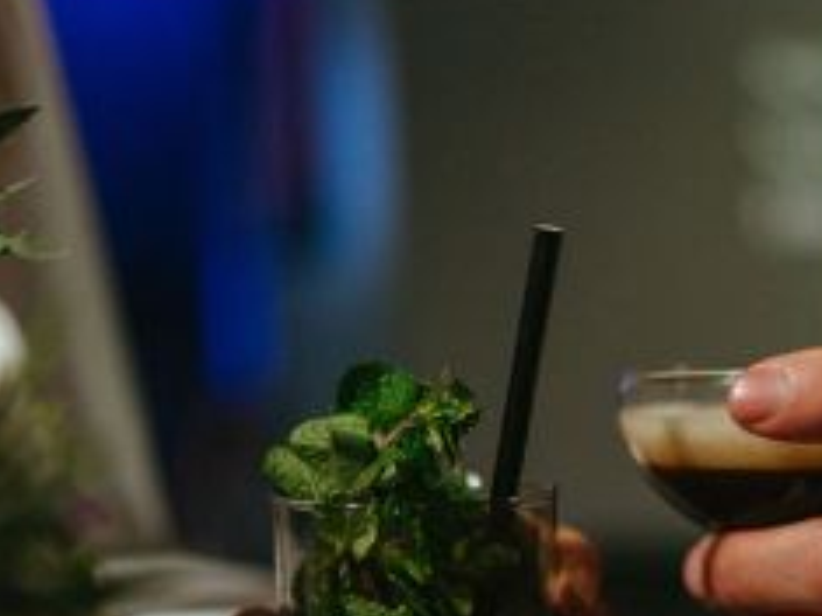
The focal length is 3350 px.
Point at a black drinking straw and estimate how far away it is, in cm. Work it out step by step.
Location: (526, 362)
Edges: (501, 509), (550, 225)
Apparent size = sqrt((550 - 501)^2 + (509 - 225)^2) = 288 px
Actual size ≈ 6.1 cm
Depth = focal length * actual size / apparent size = 3350 * 6.1 / 288 = 71.0 cm
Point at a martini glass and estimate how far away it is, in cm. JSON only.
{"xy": [739, 502], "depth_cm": 80.8}
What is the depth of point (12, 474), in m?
0.558
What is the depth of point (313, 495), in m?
0.696
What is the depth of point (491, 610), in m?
0.707
